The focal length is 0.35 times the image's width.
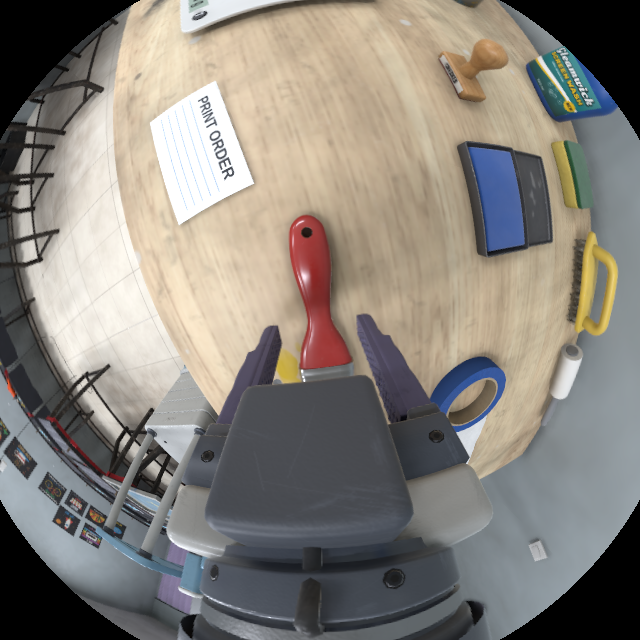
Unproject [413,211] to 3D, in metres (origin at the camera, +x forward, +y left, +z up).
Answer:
(0.159, -0.078, 0.091)

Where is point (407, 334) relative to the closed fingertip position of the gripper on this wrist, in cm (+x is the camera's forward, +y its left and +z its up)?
(3.5, -8.6, -0.7)

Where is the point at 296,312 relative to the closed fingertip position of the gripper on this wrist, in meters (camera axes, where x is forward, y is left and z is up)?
(0.024, 0.019, 0.014)

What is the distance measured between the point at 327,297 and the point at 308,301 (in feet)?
0.050

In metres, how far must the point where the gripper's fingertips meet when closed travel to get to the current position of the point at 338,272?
0.050

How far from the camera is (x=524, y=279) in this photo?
18.1 centimetres

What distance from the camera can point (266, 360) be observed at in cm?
12.2

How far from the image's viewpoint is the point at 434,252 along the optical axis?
0.566 ft

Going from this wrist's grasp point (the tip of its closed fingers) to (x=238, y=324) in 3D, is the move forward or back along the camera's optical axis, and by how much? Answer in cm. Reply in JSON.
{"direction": "forward", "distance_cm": 2.7}

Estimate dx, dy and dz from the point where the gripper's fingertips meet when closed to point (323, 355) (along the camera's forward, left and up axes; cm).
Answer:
(2.4, -0.4, -2.4)

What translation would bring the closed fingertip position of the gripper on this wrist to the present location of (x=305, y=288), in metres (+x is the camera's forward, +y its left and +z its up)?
(0.001, 0.010, 0.032)

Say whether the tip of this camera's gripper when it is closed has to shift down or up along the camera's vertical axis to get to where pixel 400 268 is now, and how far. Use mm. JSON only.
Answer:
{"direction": "up", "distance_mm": 52}

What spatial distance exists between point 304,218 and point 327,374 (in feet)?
0.442

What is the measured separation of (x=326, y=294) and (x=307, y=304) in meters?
0.017

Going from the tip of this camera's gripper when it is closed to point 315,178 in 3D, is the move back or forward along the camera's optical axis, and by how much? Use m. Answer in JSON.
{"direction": "back", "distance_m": 0.020}

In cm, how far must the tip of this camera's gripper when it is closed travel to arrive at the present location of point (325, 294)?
2.8

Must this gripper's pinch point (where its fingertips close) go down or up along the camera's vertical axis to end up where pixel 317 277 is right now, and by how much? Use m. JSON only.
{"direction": "up", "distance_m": 0.040}

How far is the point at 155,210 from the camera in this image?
0.484 ft

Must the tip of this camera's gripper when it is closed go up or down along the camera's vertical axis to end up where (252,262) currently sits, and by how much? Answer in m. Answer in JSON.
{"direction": "up", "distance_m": 0.055}

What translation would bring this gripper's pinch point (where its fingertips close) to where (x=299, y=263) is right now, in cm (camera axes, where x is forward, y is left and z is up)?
(-0.7, 1.4, 5.0)
